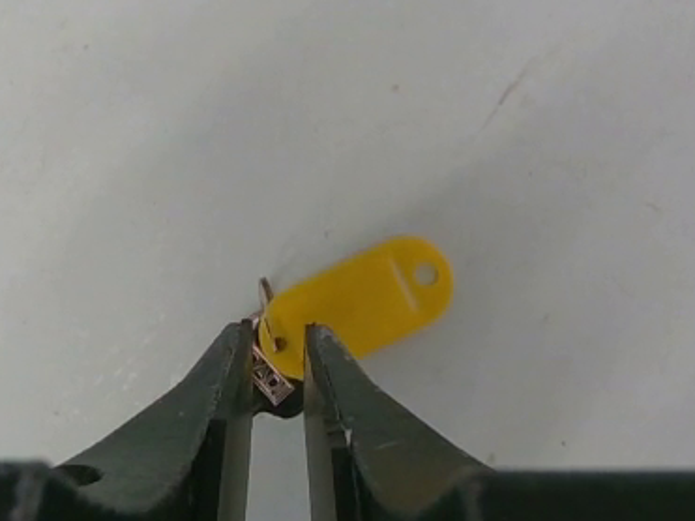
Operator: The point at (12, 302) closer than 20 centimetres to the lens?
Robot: Yes
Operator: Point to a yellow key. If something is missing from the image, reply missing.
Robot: (358, 302)
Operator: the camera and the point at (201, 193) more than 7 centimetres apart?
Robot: Yes
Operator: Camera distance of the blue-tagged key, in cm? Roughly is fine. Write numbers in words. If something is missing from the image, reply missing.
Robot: missing
